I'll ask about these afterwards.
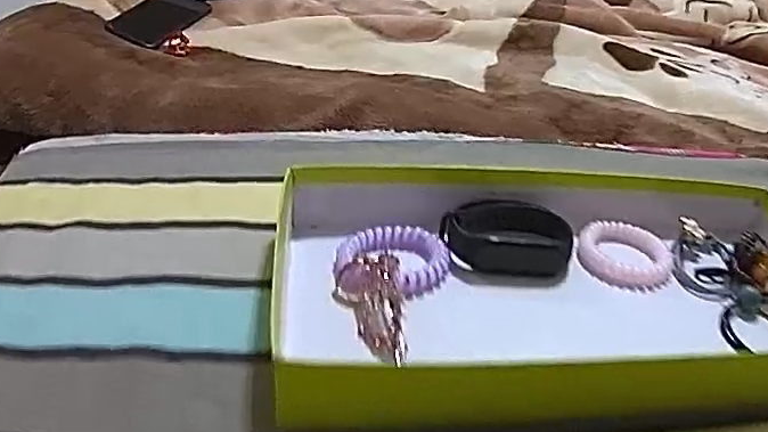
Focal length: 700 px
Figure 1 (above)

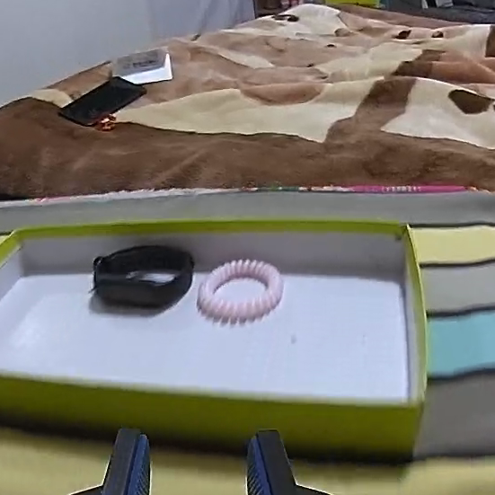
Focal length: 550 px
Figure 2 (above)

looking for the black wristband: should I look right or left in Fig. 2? left
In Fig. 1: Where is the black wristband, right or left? right
